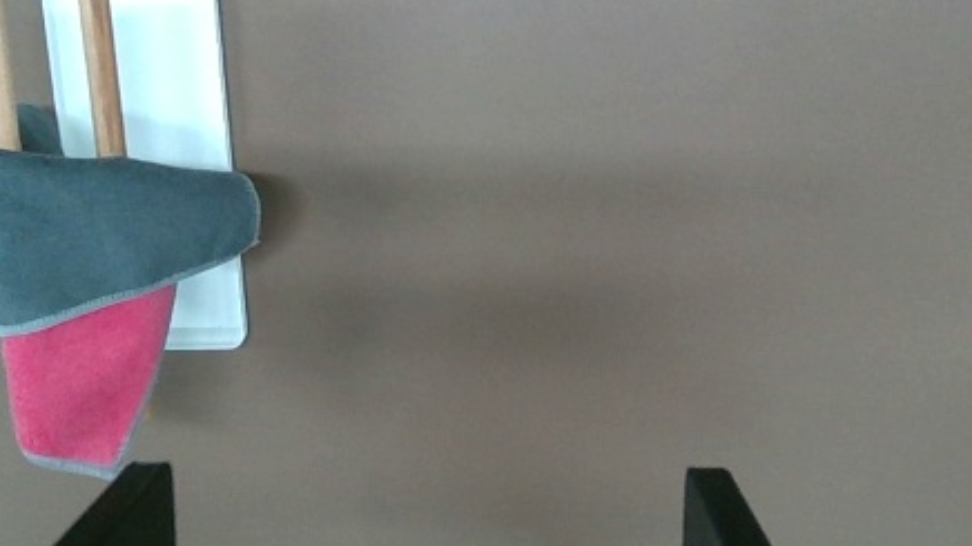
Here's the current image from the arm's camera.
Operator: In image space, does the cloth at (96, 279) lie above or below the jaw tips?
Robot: above
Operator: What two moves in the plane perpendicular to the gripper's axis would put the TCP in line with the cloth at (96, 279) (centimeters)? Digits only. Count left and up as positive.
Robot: (+18.9, -2.4)
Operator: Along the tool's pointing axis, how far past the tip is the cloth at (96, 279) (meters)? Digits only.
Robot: 0.271
